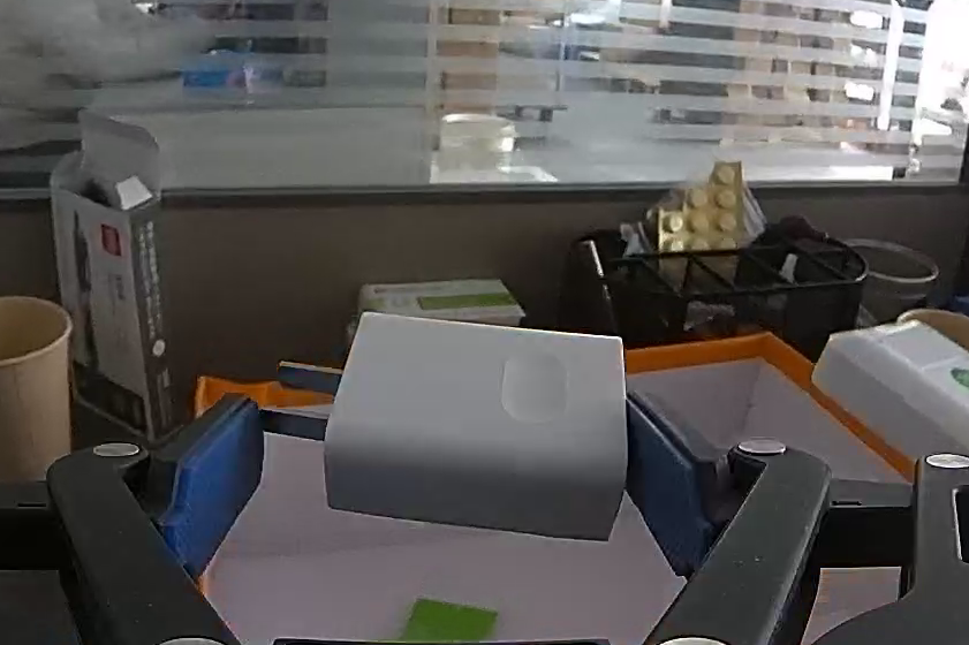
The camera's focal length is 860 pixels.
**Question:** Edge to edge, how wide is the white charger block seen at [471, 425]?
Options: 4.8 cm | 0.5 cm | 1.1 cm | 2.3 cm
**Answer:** 4.8 cm

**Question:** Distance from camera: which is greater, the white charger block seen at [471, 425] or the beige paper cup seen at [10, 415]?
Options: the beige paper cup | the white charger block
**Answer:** the beige paper cup

